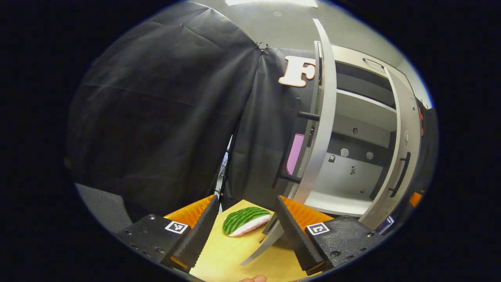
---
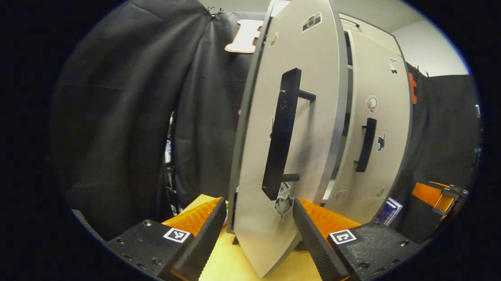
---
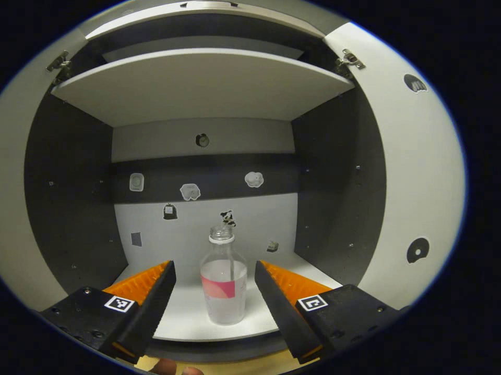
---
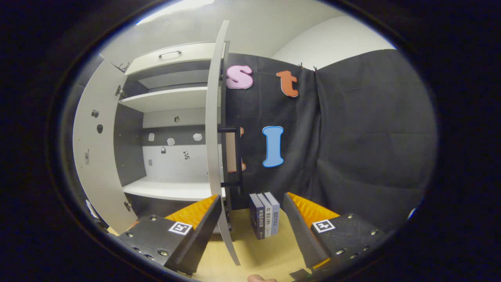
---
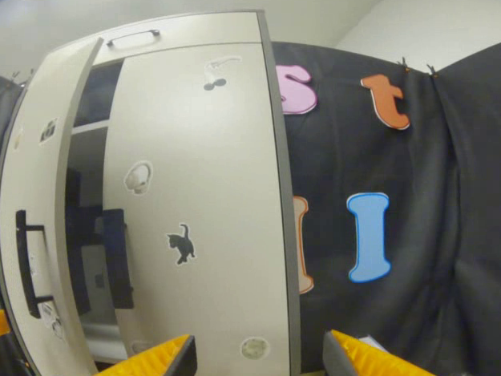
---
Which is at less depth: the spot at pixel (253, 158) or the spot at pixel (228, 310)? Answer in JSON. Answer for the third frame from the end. {"result": "spot at pixel (228, 310)"}
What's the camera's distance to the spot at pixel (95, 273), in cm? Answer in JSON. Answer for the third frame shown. {"result_cm": 16.5}
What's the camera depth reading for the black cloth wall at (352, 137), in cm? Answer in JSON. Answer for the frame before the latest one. {"result_cm": 58.7}
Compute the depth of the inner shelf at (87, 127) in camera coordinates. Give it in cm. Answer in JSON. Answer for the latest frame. {"result_cm": 39.9}
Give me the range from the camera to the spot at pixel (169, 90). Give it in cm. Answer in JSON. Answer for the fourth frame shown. {"result_cm": 38.7}
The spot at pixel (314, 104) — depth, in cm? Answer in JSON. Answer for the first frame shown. {"result_cm": 30.5}
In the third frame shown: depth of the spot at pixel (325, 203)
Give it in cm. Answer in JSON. {"result_cm": 33.6}
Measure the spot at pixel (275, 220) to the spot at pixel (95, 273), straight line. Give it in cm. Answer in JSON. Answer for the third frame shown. {"result_cm": 44.0}
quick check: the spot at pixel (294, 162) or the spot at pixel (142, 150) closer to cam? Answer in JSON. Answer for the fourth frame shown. {"result": "spot at pixel (142, 150)"}
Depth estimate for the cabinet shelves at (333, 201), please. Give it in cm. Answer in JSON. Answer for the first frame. {"result_cm": 35.1}
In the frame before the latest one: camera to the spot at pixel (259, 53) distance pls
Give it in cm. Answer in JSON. {"result_cm": 173.0}
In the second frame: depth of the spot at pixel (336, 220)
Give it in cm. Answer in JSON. {"result_cm": 8.4}
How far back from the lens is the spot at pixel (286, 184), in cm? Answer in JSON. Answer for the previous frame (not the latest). {"result_cm": 88.2}
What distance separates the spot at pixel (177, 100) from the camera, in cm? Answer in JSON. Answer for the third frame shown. {"result_cm": 25.2}
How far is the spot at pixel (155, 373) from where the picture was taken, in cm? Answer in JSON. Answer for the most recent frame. {"result_cm": 8.1}
